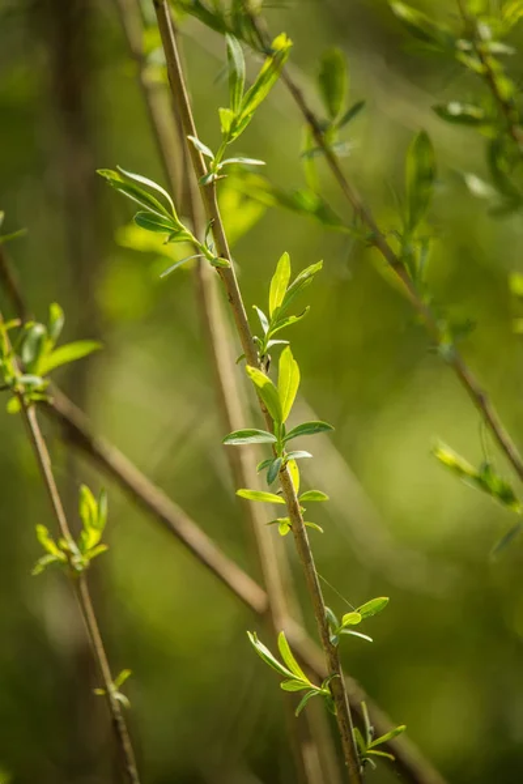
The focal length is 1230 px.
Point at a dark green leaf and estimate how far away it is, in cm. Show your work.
Location: (236, 72)
Edge pixels: (232, 35), (237, 113)
Size in the image = √((237 - 232)² + (113 - 35)²) = 78 px
Physical size ≈ 2.0 cm
Distance from the camera = focal length × physical size / size in the image = 1230 × 2.0 / 78 = 31.5 cm
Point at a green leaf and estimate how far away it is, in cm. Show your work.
Location: (419, 178)
Edge pixels: (413, 229), (424, 131)
Size in the image = √((424 - 413)² + (229 - 131)²) = 99 px
Physical size ≈ 3.2 cm
Distance from the camera = focal length × physical size / size in the image = 1230 × 3.2 / 99 = 39.8 cm
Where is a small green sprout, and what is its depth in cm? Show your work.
Location: (85, 539)
Edge pixels: (38, 574), (106, 494)
Size in the image = √((106 - 38)² + (574 - 494)²) = 105 px
Physical size ≈ 3.2 cm
Distance from the camera = focal length × physical size / size in the image = 1230 × 3.2 / 105 = 37.5 cm
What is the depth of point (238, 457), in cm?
48.0
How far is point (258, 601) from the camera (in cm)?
47.0
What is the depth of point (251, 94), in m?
0.328
